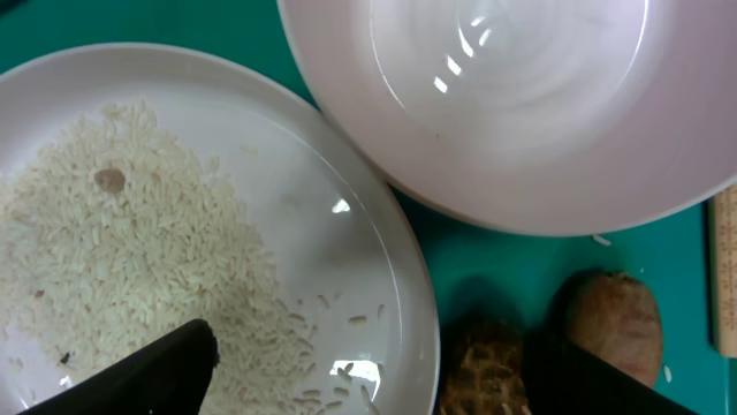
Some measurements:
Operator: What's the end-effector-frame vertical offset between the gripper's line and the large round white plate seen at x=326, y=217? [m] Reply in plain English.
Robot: In the eye-in-hand camera, the up/down gap between the gripper's aim and the large round white plate seen at x=326, y=217 is 0.013 meters up.
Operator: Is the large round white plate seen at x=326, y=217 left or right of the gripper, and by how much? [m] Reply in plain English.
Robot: Seen from the wrist camera, the large round white plate seen at x=326, y=217 is offset from the fingertips by 0.014 meters to the left.
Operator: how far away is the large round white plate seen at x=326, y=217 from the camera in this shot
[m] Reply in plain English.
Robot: From the lens, the large round white plate seen at x=326, y=217 is about 0.129 meters away.
